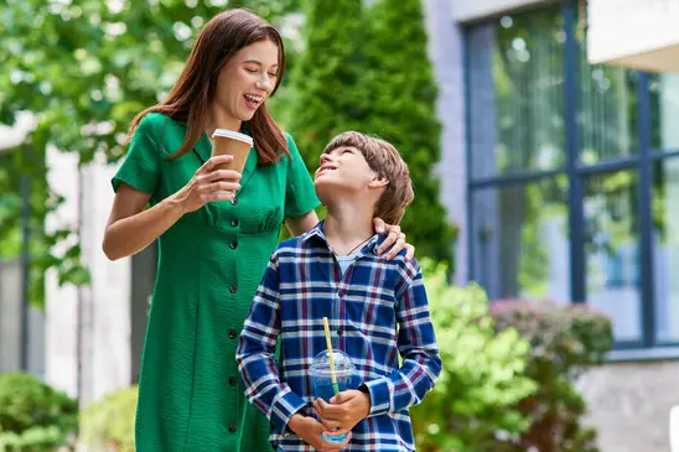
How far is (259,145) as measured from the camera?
193 inches

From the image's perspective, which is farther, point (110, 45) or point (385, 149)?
point (110, 45)

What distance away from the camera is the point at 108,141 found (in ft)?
46.7

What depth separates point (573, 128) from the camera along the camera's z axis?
56.7 feet

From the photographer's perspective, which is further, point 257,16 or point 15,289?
point 15,289

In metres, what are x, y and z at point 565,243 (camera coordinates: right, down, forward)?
(2.04, 0.16, 17.39)

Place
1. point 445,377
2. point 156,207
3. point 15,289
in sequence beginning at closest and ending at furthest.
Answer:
point 156,207 < point 445,377 < point 15,289

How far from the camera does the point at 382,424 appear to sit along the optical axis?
4.33 m

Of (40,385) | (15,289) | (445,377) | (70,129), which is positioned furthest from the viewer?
(15,289)

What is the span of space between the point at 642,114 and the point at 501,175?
6.94ft

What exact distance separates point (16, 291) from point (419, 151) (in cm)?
1463

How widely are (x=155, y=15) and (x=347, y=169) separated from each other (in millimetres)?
10192

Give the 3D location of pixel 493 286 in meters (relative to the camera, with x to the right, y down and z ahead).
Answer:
(1.46, 0.58, 18.34)

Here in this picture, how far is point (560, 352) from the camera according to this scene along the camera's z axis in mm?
14434

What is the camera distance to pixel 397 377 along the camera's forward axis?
4.29 metres

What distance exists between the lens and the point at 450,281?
17.7 meters

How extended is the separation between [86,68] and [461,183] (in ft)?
17.7

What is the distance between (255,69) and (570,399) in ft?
34.0

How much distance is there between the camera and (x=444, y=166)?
18.3 m

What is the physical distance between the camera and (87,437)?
15.8m

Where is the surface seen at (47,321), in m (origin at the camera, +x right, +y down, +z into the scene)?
(-3.67, 1.20, 24.27)

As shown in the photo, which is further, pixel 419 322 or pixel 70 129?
pixel 70 129

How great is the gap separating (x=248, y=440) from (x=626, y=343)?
12.2 metres
